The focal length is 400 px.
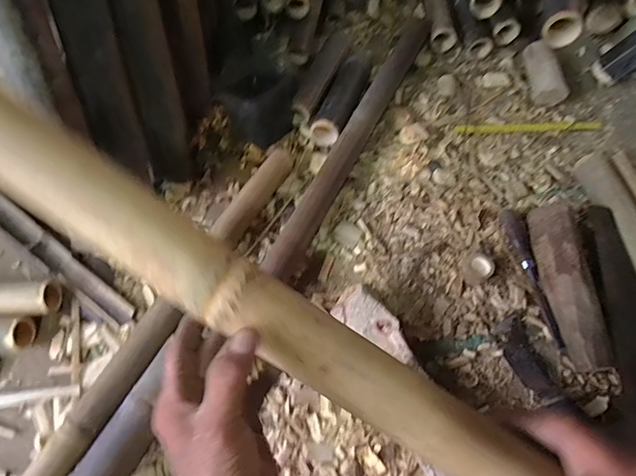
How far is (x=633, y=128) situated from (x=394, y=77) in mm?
485

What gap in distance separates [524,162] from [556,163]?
0.186ft

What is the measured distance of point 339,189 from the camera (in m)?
0.724

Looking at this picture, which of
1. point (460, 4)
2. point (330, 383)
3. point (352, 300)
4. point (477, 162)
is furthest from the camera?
point (460, 4)

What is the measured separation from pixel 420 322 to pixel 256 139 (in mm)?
442

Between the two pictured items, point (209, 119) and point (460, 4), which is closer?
point (209, 119)

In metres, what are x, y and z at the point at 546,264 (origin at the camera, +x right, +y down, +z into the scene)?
(0.344, 0.040, 0.608)

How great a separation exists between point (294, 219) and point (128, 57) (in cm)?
34.6

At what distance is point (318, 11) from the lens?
90.0 cm

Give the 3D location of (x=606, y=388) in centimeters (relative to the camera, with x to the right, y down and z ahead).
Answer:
(39.9, 20.9, 55.9)

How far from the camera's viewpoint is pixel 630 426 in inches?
20.45

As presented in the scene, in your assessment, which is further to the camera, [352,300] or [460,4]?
[460,4]

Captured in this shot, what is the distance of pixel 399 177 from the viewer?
73.8cm

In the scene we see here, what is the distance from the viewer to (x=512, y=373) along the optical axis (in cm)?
56.8

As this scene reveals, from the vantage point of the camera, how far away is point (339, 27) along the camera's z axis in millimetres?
986

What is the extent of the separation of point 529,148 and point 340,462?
649mm

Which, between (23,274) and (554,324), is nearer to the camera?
(554,324)

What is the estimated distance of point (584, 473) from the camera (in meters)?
0.315

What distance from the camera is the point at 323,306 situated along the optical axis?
629mm

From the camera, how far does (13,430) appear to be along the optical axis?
1.790 feet

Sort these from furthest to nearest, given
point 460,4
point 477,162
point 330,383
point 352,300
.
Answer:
point 460,4 → point 477,162 → point 352,300 → point 330,383

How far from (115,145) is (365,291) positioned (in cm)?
44.7

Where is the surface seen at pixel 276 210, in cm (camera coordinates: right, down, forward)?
(-7.4, -4.9, 71.8)
